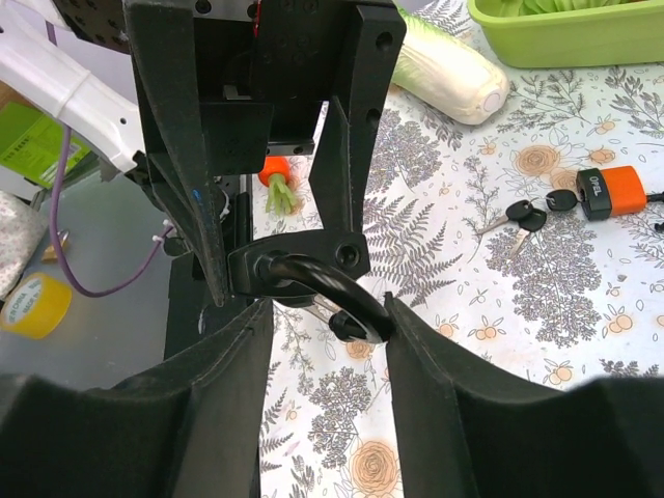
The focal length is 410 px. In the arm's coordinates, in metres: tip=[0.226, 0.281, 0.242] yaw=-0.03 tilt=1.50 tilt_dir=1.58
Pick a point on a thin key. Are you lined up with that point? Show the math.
Thin key: pixel (533, 223)
Going straight down, the gripper lands at: (328, 305)
Gap right in the image ≈ 0.104 m
Gap up in the image ≈ 0.166 m
Image right, in the arm's axes = (cos(yaw), sin(yaw)) = (cos(-0.03), sin(-0.03)) = (1.000, -0.030)
Image up, in the arm's axes = (-sin(yaw), cos(yaw)) = (0.030, 1.000)
Move = gap right · image right + gap up · image up = 0.104 · (1.000, -0.030) + 0.166 · (0.030, 1.000) = (0.109, 0.163) m
Goal = tip + move = (0.226, 0.281) + (0.109, 0.163) = (0.335, 0.444) m
Length of the move = √(0.109² + 0.163²) = 0.196 m
Lined up (within 0.02 m)? 0.196 ≥ 0.02, so no
